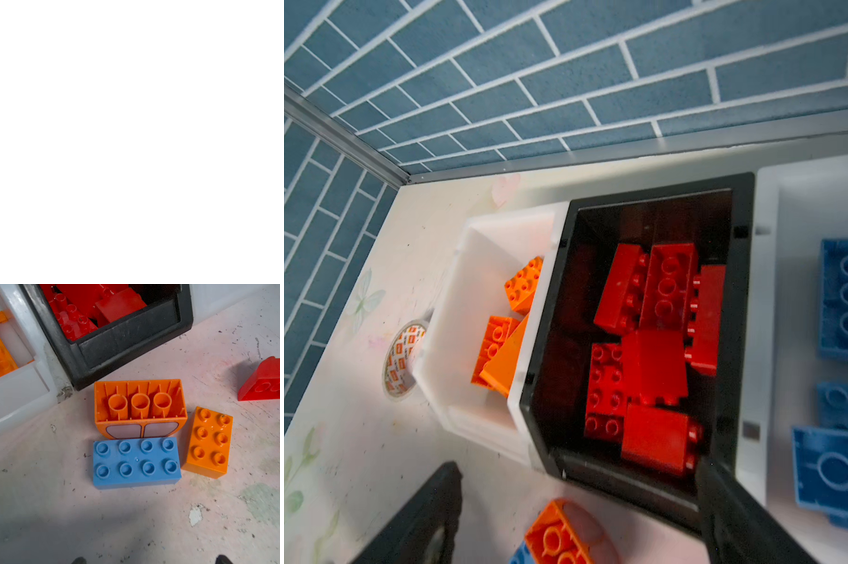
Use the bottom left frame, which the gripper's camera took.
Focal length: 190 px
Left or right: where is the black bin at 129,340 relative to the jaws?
left
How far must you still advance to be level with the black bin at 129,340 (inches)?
4.3 inches
